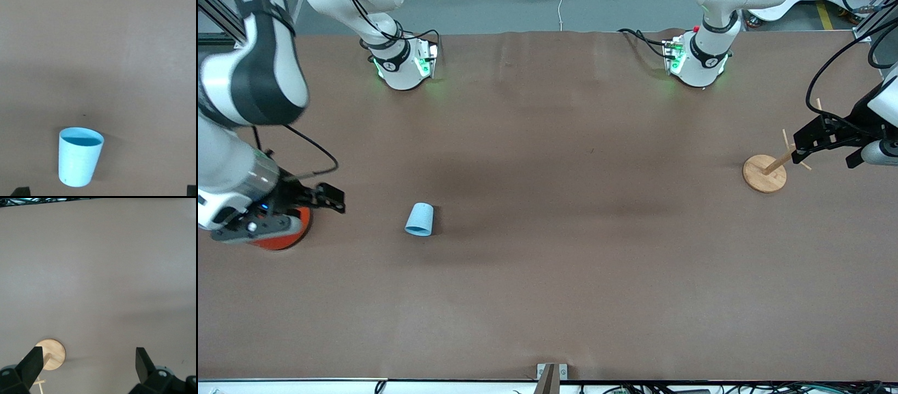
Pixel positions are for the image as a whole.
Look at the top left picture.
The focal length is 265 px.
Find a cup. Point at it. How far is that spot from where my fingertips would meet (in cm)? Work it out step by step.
Where the fingertips would meet: pixel (109, 190), depth ≈ 16.4 cm
Cup: pixel (78, 157), depth ≈ 42.1 cm
Forward = object depth − fingertip depth = 42.1 − 16.4 = 25.7 cm
Right of the fingertips ≈ -6.5 cm
Down from the fingertips ≈ 4.0 cm
Straight-line distance = √(forward² + right² + down²) = √(25.7² + (-6.5)² + 4.0²) = 26.8 cm
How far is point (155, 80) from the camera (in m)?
0.470
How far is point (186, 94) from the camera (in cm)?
47.3
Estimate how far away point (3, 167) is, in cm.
49.4
